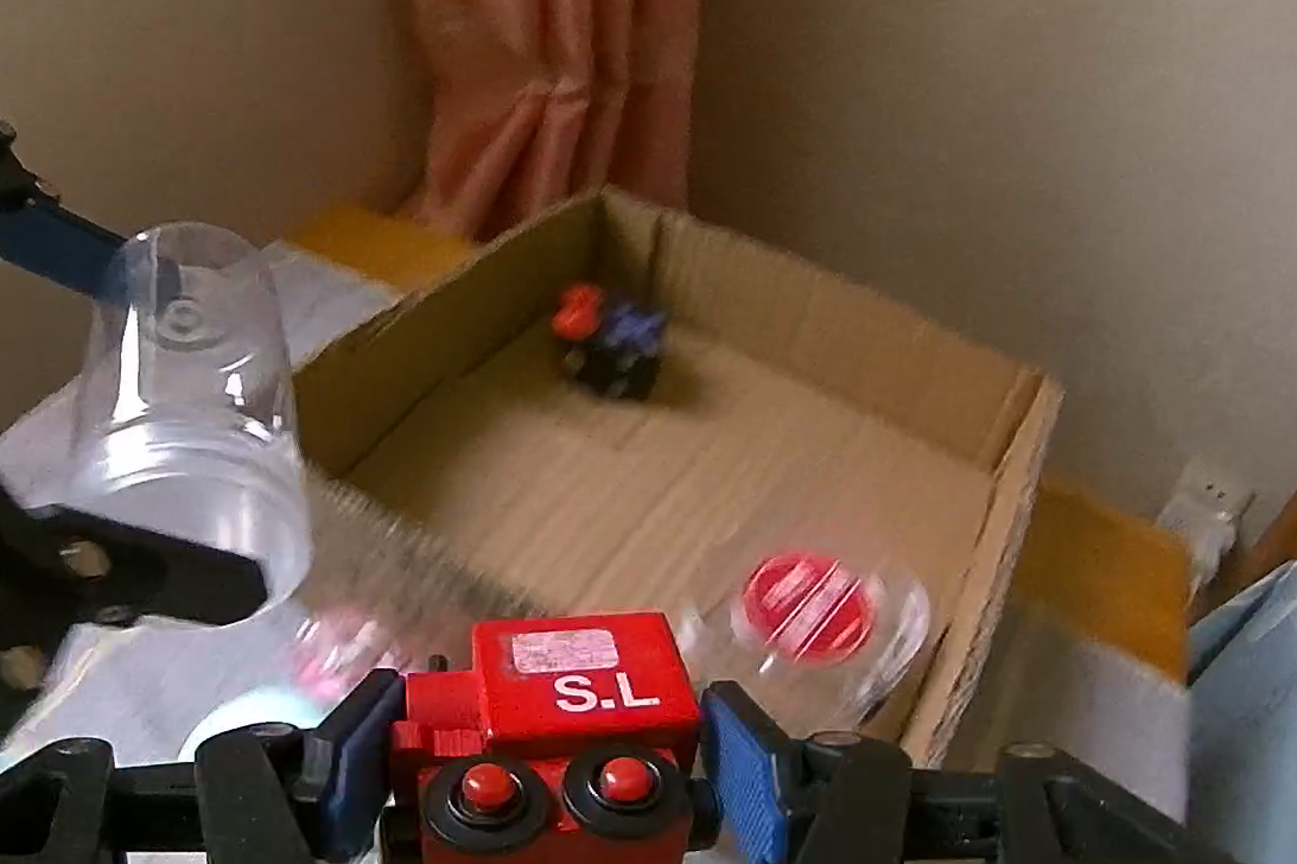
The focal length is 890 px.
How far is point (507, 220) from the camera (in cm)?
75.4
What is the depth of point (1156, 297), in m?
0.714
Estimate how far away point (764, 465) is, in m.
0.395
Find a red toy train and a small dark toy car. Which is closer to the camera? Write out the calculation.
Red toy train: pixel (558, 774), depth ≈ 12.4 cm
Small dark toy car: pixel (614, 345), depth ≈ 39.3 cm
Depths: 12.4 < 39.3
Closer: red toy train
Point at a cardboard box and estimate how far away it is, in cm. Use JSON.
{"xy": [1016, 507], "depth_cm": 29.7}
